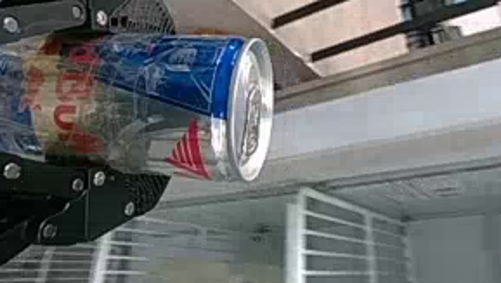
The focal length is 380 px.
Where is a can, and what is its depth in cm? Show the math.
Location: (134, 101)
Edges: (125, 171), (130, 34)
Span in the image = √((130 - 125)² + (171 - 34)²) = 137 px
Real span ≈ 5.0 cm
Distance = focal length × real span / span in the image = 380 × 5.0 / 137 = 13.9 cm
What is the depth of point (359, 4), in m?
2.443
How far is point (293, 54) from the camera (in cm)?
152.9
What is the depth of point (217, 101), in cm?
12.3
